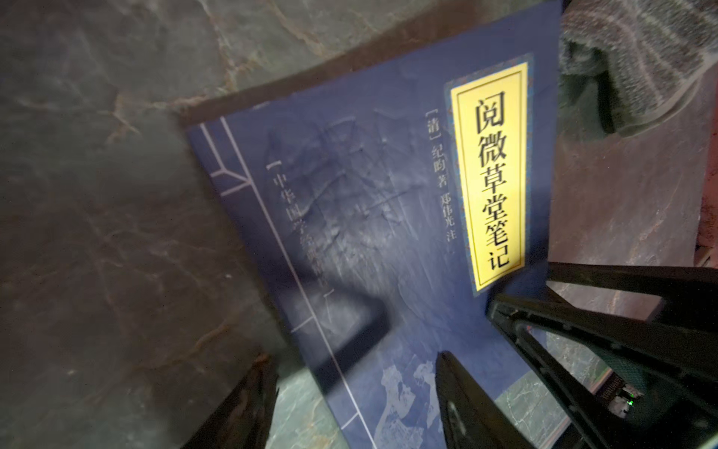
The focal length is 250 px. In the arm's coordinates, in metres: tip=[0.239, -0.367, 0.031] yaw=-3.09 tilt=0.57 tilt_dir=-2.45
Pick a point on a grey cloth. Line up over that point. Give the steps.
Grey cloth: at (651, 41)
Spot straight below the gripper: (344, 348)
Offset right in the picture ~ 0.161 m
Offset up in the picture ~ 0.132 m
Picture right, in the arm's axes = (cos(yaw), sin(yaw)) = (cos(-3.09), sin(-3.09)) = (-0.999, -0.052)
Picture up, in the arm's axes = (-sin(yaw), cos(yaw)) = (0.052, -0.999)
Move = offset right * picture right + offset up * picture up = 0.161 * (-0.999, -0.052) + 0.132 * (0.052, -0.999) = (-0.154, -0.140) m
Goal = tip + move = (0.239, -0.367) + (-0.154, -0.140) = (0.085, -0.507) m
Distance to move = sqrt((-0.154)**2 + (-0.140)**2) = 0.208 m
Lined up to begin with (within 0.02 m)? 0.208 >= 0.02, so no
